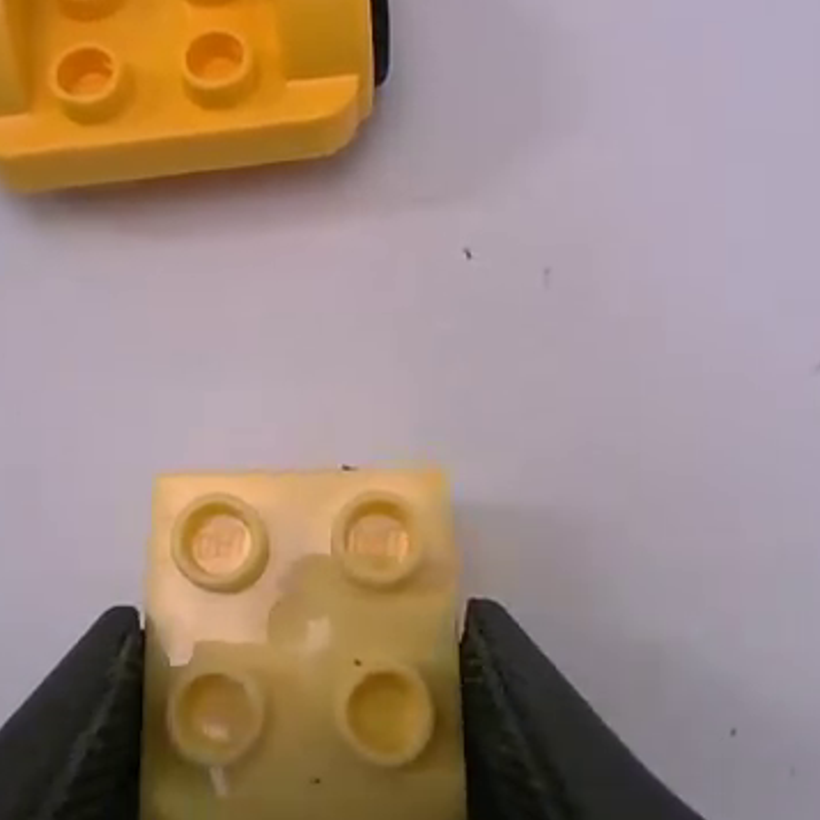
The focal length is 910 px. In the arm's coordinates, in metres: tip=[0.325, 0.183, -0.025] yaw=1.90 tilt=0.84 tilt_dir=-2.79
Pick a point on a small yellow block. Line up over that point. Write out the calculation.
Small yellow block: pixel (299, 570)
Spot straight below the gripper: (307, 657)
Error right in the image: about 0.000 m
Error up in the image: about 0.009 m
Image right, in the arm's axes = (cos(yaw), sin(yaw)) = (cos(1.90), sin(1.90)) = (-0.323, 0.946)
Image up, in the arm's axes = (-sin(yaw), cos(yaw)) = (-0.946, -0.323)
Move = error right * image right + error up * image up = 0.000 * (-0.323, 0.946) + 0.009 * (-0.946, -0.323) = (-0.009, -0.003) m
New position = tip + move = (0.325, 0.183) + (-0.009, -0.003) = (0.316, 0.180) m
Length of the move = sqrt((-0.009)^2 + (-0.003)^2) = 0.009 m
Lined up already (within 0.02 m)? 0.009 < 0.02, so yes
